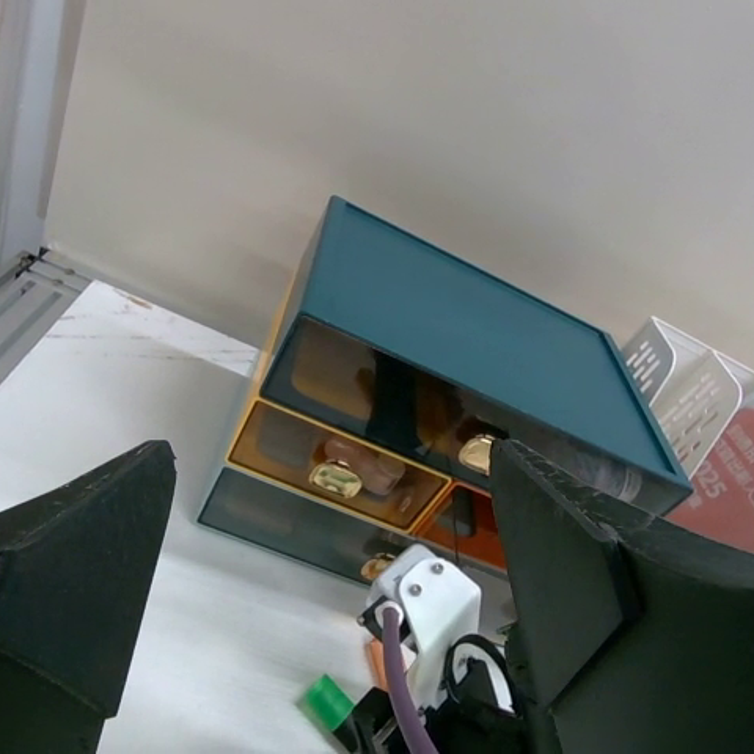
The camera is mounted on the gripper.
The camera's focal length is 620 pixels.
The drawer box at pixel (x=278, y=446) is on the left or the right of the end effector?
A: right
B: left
B
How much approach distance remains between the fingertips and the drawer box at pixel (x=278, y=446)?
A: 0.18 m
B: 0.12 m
A
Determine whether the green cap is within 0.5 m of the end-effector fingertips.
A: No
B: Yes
B
